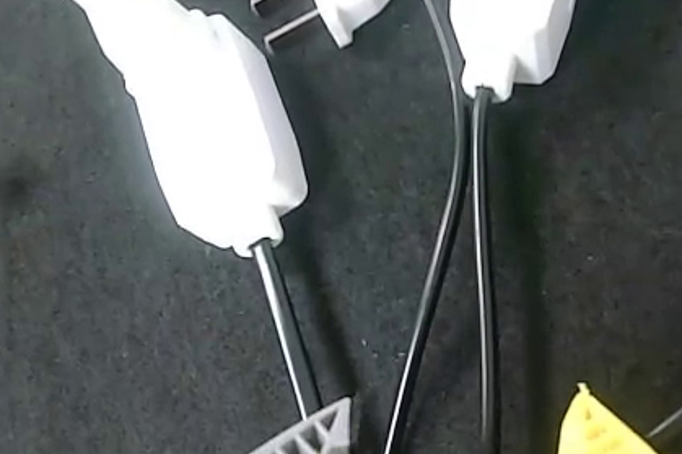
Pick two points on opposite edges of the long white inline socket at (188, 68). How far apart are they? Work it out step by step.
Real span ≈ 3.0 cm
Endpoints: (134, 100), (246, 36)
Span in pixels = √((246 - 134)² + (100 - 36)²) = 129 px
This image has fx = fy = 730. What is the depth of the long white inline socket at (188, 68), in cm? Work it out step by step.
Distance from the camera = focal length · real span / span in pixels = 730 · 3.0 / 129 = 17.0 cm
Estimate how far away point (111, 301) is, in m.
0.20
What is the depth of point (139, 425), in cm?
18.8
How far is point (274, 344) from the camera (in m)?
0.18
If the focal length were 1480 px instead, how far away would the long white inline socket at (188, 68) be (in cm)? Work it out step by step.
Distance from the camera = focal length · real span / span in pixels = 1480 · 3.0 / 129 = 34.4 cm
